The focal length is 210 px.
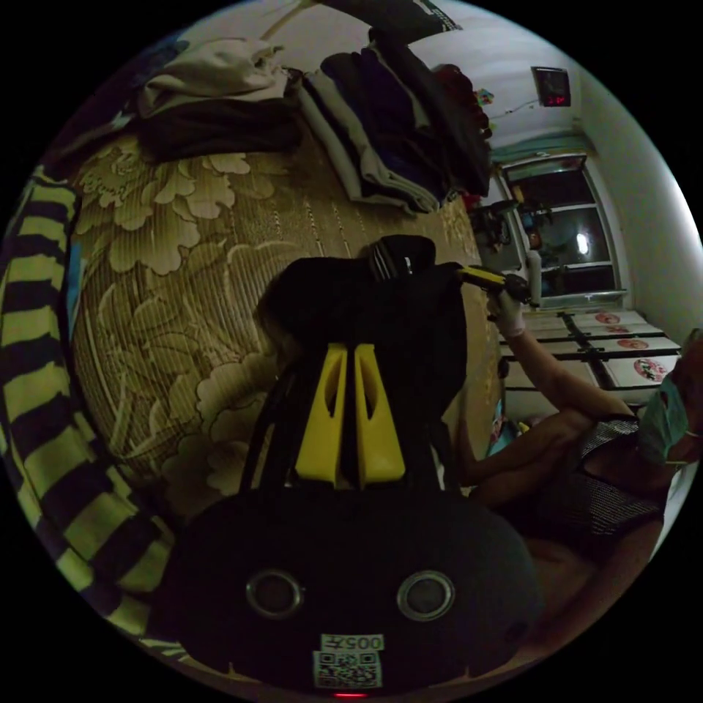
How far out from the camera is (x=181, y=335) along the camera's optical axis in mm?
139

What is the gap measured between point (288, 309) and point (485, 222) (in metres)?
2.858

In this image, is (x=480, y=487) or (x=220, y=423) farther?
(x=480, y=487)

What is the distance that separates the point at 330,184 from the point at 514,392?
1604 mm

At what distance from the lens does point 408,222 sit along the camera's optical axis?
41.0 centimetres

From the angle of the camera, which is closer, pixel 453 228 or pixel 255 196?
pixel 255 196

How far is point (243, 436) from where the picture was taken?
17.4 cm

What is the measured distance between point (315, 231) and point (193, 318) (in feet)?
0.595

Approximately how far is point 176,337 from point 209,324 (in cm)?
3.3

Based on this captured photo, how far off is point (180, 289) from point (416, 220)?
20.53 inches

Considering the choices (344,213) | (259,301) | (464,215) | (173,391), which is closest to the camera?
(173,391)

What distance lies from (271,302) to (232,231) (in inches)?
3.48

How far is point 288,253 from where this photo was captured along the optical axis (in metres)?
0.209

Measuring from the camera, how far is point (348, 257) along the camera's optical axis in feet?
0.897

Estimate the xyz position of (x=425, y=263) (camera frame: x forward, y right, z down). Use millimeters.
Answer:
(376, 142, -189)

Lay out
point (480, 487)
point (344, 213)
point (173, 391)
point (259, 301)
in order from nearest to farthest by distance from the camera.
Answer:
1. point (173, 391)
2. point (259, 301)
3. point (344, 213)
4. point (480, 487)

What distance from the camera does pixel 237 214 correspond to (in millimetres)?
165

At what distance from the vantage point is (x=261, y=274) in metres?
0.189

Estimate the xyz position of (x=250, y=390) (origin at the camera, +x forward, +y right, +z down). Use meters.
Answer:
(0.182, -0.101, 0.031)

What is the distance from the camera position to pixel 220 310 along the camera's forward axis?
16.2 cm

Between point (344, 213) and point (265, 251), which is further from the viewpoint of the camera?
point (344, 213)

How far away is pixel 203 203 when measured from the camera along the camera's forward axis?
13.8 cm

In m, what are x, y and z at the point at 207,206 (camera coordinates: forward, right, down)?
(0.141, -0.150, -0.154)
